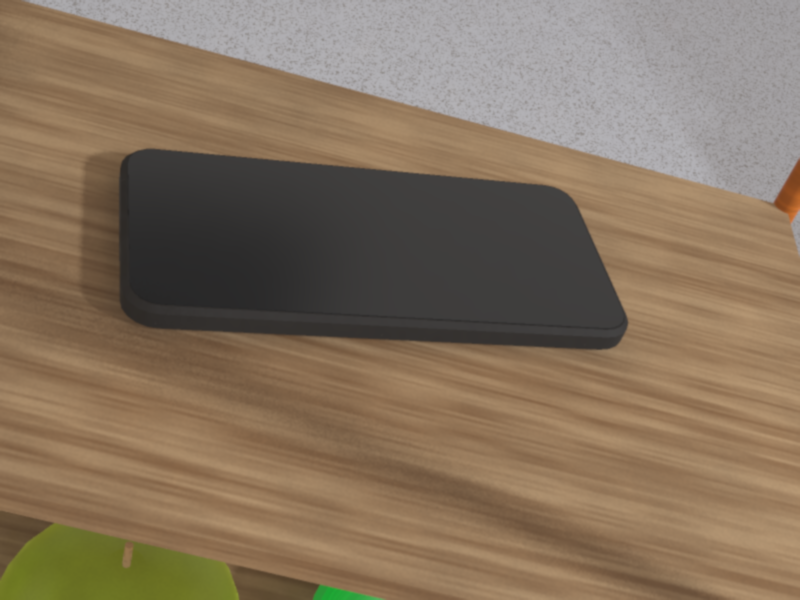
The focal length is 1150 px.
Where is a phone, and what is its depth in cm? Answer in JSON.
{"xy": [357, 254], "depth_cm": 32.1}
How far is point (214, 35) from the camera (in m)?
1.95
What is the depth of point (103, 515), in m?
0.25
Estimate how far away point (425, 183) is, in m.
0.35
